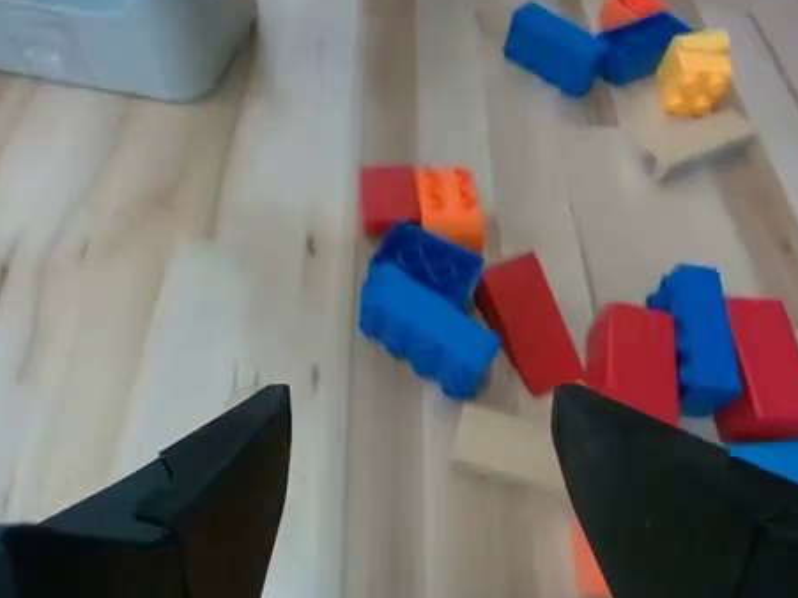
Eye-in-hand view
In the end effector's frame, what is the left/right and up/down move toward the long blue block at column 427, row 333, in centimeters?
Move 1.5 centimeters right and 3.6 centimeters down.
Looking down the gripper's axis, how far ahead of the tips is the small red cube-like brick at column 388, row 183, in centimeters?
That'd be 21.3 centimeters.
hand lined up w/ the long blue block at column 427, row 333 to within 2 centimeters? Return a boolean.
false
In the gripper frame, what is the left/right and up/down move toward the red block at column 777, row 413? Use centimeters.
It's 15.7 centimeters right and 6.3 centimeters down in the gripper's frame.
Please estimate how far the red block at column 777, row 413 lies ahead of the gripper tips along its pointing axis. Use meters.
The red block at column 777, row 413 is 0.109 meters ahead.
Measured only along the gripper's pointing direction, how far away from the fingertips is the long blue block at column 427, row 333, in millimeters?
131 millimeters forward.
